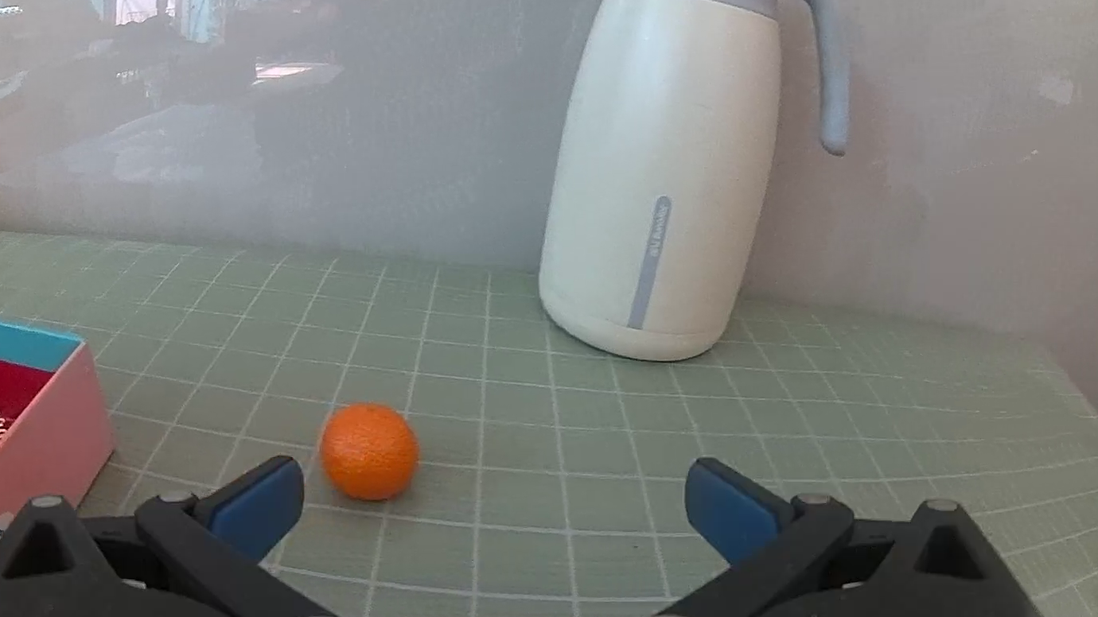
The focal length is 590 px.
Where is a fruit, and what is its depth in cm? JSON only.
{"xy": [366, 444], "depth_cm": 21.9}
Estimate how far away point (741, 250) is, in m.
0.33
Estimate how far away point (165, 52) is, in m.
0.38
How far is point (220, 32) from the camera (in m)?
0.38
